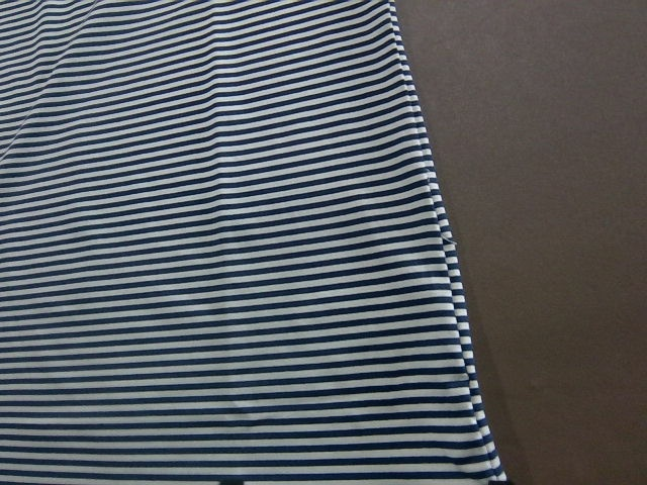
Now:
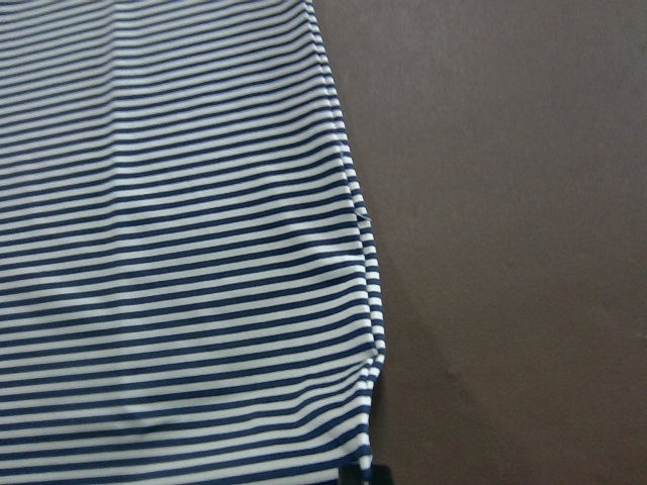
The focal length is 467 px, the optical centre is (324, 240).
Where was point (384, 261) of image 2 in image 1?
[469, 279]
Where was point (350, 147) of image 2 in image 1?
[435, 169]
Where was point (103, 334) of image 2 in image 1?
[214, 338]
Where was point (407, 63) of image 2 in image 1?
[491, 86]
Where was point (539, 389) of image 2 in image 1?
[618, 405]
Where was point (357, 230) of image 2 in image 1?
[442, 253]
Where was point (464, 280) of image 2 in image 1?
[547, 299]
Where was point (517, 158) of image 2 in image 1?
[601, 182]
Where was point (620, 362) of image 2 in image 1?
out of view
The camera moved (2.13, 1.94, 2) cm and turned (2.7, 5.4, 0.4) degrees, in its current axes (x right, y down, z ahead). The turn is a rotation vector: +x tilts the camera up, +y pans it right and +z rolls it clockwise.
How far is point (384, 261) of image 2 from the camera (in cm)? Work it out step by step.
Match in image 1: (469, 279)
Lens distortion: small
Without the rotation = (469, 279) rotated by (-2.7, -5.4, -0.4) degrees = (423, 299)
Shift in x = 423 − 384 = 39 px
Pixels from centre = 423 − 324 = 99 px
Depth = (focal length × move right − pixels from centre × move ahead) / shift = (467 × 2.13 − 99 × 2) / 39 = (994.71 − 198) / 39 = 796.71 / 39 = 20.4 cm
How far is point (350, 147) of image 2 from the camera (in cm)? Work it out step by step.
Match in image 1: (435, 169)
Lens distortion: small
Without the rotation = (435, 169) rotated by (-2.7, -5.4, -0.4) degrees = (388, 192)
Shift in y = 192 − 147 = 45 px
Pixels from centre = 192 − 240 = -48 px
Depth = (focal length × move down − pixels from centre × move ahead) / shift = (467 × 1.94 − (-48) × 2) / 45 = (905.98 − (-96)) / 45 = 1001.98 / 45 = 22.3 cm
